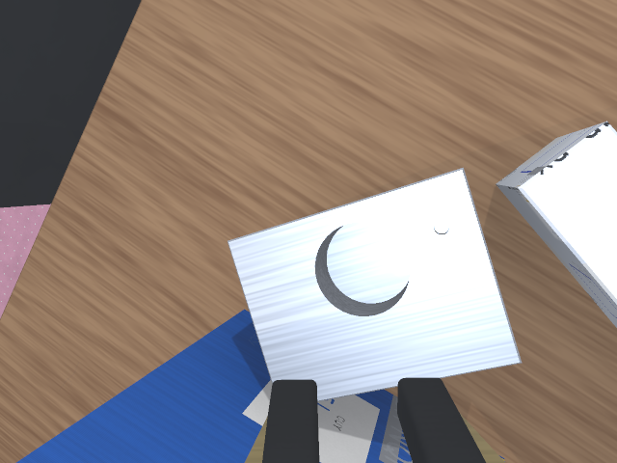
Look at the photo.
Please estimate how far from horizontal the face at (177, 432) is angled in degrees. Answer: 90
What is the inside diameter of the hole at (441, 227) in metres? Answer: 0.004
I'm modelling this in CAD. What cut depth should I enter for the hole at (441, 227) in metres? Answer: 0.003
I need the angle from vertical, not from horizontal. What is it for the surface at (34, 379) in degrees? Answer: 90
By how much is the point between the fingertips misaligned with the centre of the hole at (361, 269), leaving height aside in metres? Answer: 0.023
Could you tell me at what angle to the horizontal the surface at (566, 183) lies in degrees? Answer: 0
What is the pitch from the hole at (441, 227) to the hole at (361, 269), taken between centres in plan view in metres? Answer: 0.025
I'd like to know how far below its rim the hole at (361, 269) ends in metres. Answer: 0.015
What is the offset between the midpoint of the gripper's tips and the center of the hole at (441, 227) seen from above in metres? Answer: 0.040
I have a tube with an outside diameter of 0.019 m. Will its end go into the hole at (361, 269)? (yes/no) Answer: yes
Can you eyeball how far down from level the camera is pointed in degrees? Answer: 73
